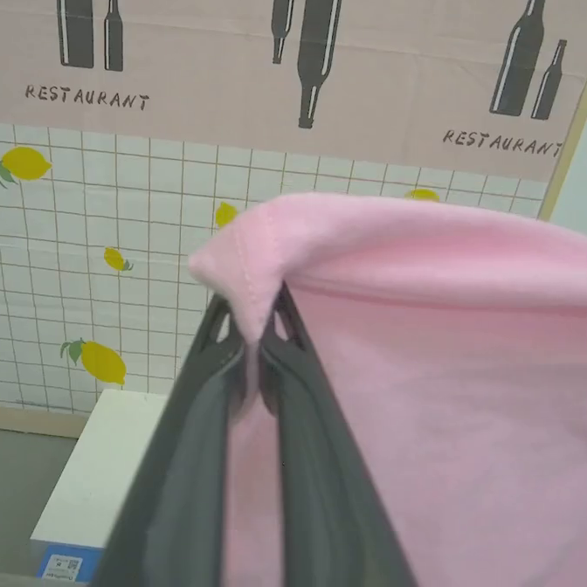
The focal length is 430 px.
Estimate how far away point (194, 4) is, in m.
0.517
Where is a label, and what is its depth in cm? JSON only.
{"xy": [40, 92], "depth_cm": 56.2}
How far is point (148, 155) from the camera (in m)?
0.591
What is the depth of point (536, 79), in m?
0.533
